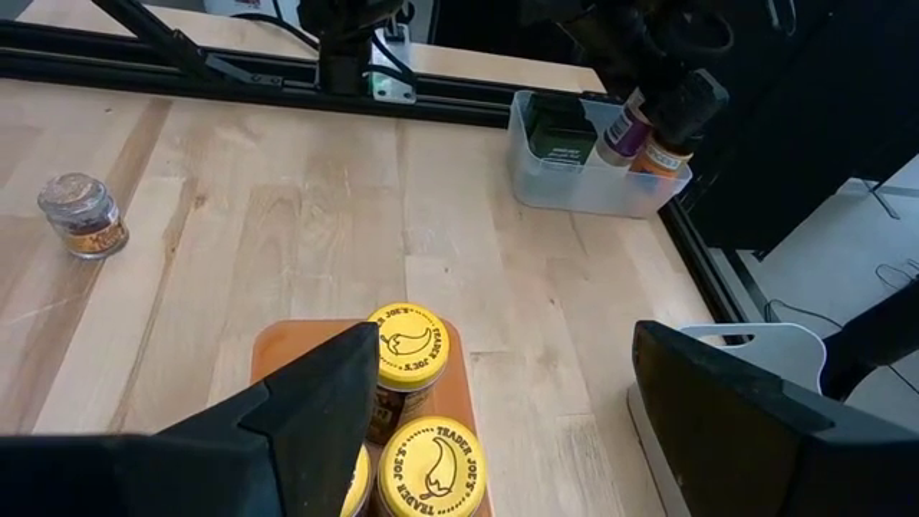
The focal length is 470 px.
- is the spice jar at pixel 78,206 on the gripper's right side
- no
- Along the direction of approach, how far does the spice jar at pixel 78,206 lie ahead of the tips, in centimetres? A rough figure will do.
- approximately 22 cm
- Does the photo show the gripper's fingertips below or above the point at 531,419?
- above
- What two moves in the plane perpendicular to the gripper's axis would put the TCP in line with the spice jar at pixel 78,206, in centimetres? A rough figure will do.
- left by 28 cm / down by 2 cm
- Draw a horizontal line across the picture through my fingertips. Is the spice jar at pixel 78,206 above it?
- yes
